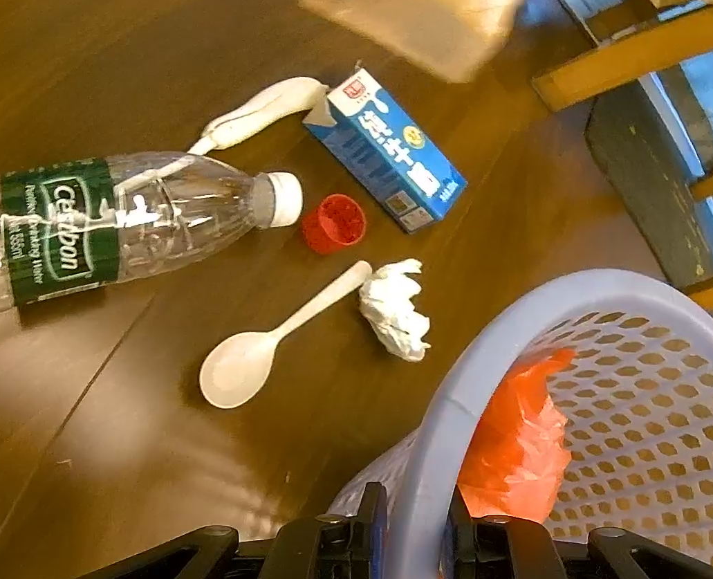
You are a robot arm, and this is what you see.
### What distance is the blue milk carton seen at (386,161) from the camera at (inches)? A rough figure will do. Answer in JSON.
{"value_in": 14}

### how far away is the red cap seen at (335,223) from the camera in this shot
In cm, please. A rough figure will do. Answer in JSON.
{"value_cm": 34}

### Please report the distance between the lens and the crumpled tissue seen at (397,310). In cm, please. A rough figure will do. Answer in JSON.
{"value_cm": 33}

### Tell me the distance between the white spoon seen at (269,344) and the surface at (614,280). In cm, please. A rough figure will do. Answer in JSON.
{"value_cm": 20}

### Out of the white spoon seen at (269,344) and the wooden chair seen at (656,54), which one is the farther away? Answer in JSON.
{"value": "wooden chair"}

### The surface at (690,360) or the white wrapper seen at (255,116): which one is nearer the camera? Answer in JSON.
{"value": "surface at (690,360)"}

